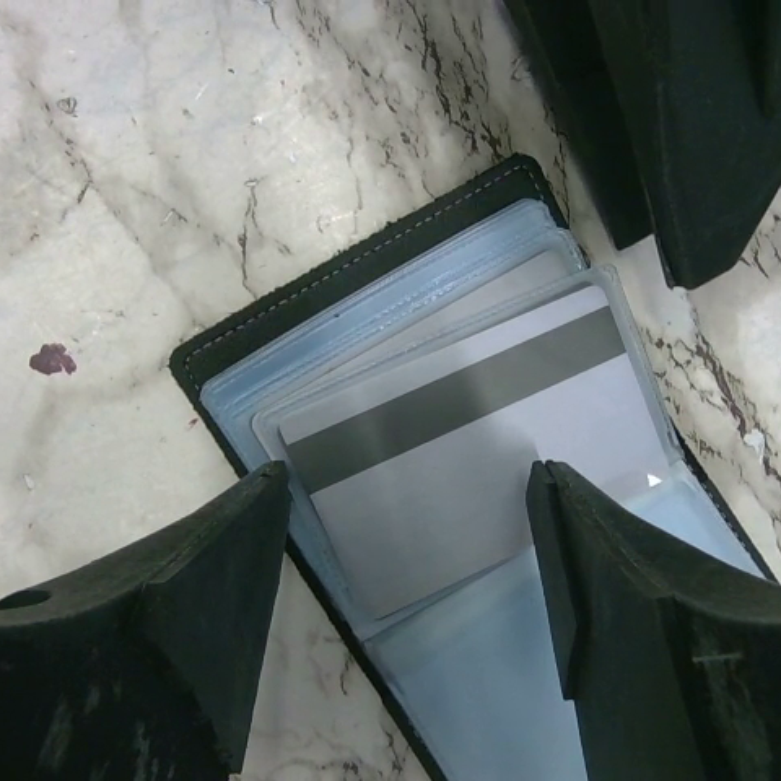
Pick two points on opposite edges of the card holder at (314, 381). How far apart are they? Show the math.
Actual size ≈ 10.4 cm
Opposite edges: (321, 601), (654, 388)
Size in pixels = √((654 − 321)² + (601 − 388)²) = 395 px
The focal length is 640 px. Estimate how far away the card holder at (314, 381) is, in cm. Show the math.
Distance = focal length × actual size ÷ size in pixels = 640 × 10.4 ÷ 395 = 16.9 cm
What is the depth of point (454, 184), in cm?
16.8
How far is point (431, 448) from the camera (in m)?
0.16
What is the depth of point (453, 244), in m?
0.16
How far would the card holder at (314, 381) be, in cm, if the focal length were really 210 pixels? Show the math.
Distance = focal length × actual size ÷ size in pixels = 210 × 10.4 ÷ 395 = 5.5 cm
